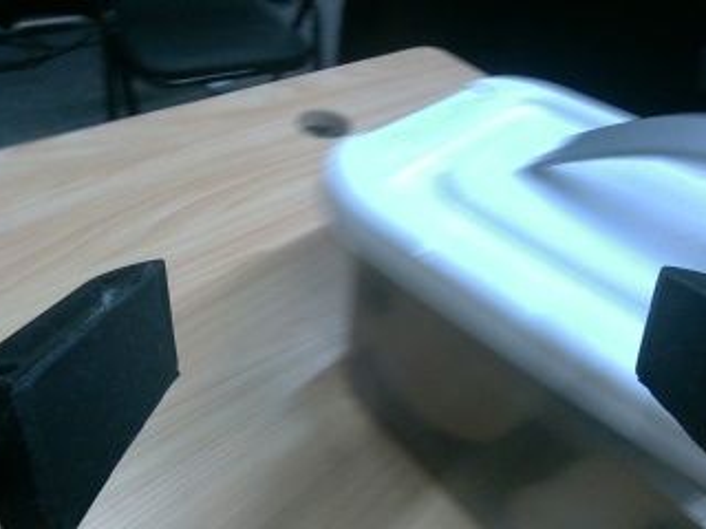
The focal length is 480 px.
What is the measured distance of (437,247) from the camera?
0.508ft

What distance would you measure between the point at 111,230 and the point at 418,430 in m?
0.232

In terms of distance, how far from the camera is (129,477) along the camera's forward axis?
0.713 feet

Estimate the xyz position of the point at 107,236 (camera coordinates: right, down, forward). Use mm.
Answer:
(-160, -18, 313)

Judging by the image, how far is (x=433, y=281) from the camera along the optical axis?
0.154 m

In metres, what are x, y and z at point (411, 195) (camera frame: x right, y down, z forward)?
(0.021, -0.025, 0.172)

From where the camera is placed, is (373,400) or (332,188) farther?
(373,400)

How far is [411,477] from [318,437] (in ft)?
0.164

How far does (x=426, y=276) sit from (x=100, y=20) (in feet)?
3.441

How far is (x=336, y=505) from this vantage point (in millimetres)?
221

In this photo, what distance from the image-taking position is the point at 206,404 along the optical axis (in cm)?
24.6

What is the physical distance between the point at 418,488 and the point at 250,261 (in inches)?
6.76

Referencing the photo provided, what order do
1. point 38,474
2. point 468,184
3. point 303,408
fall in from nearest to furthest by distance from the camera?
point 38,474 < point 468,184 < point 303,408

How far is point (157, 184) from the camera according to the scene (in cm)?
35.6

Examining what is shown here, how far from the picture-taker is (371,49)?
4.102 feet

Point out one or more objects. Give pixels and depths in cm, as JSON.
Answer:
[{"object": "blurred lid", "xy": [512, 221], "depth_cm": 17.4}]

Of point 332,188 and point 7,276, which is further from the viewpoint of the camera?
point 7,276

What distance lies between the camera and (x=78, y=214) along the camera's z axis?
12.74 inches
